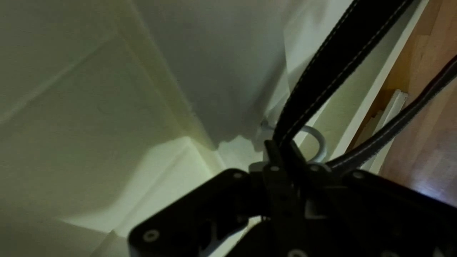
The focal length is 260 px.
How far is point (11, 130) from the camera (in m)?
0.096
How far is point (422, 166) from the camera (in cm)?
181.8
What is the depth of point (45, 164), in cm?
11.0
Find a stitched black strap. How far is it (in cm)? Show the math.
Position in the image: (370, 16)
Opposite edges: (318, 50), (348, 75)
Apparent size = sqrt((348 - 318)**2 + (75 - 50)**2) = 39 px
Real size ~ 2.1 cm
Depth = focal length * real size / apparent size = 260 * 2.1 / 39 = 14.0 cm
